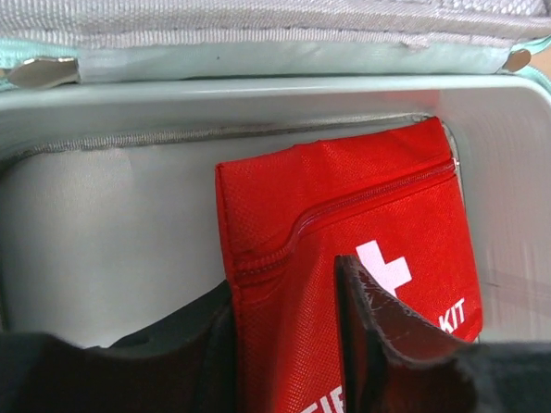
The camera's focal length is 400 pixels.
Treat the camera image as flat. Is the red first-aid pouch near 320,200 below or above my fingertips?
above
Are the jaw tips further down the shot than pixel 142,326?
no
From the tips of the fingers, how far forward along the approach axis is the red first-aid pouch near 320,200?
32 mm
